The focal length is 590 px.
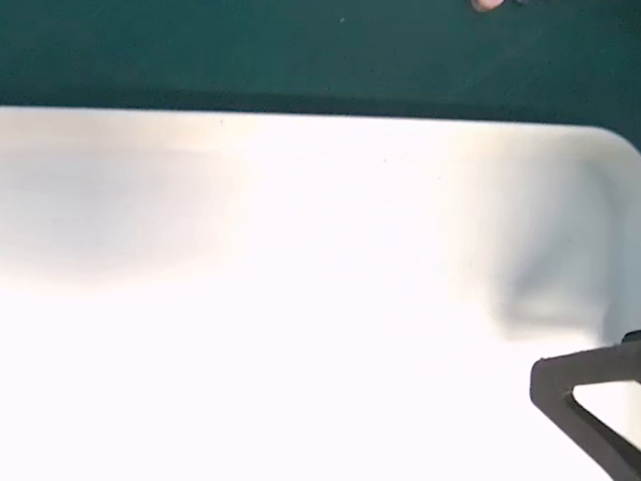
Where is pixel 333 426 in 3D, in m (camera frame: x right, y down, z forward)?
(0.004, 0.068, 0.230)

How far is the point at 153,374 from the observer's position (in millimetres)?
207

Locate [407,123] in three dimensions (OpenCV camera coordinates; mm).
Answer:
(31, -40, 235)

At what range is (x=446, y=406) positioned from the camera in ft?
0.80

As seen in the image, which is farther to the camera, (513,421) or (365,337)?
(513,421)

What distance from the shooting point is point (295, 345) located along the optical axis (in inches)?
8.81

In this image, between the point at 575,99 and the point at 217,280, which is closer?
the point at 217,280

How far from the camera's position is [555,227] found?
0.26 meters

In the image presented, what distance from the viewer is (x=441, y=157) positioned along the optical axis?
0.791ft

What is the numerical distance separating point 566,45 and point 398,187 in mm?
91

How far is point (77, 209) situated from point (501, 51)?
17.4 cm

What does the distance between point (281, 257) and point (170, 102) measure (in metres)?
0.07

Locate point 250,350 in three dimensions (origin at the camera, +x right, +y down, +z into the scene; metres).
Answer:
(-0.027, 0.039, 0.218)

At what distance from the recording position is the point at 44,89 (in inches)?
7.62

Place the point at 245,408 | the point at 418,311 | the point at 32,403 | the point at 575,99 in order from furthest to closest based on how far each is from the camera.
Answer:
1. the point at 575,99
2. the point at 418,311
3. the point at 245,408
4. the point at 32,403

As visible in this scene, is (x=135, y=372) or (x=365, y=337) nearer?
(x=135, y=372)

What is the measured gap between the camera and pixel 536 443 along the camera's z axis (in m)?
0.26

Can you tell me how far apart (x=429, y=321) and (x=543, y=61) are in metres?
0.11

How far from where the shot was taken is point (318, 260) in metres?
0.23

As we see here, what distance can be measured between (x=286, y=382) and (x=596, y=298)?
0.448 ft

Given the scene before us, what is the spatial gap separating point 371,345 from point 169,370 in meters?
0.08

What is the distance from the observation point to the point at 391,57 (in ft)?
0.78

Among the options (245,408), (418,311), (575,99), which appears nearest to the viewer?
(245,408)
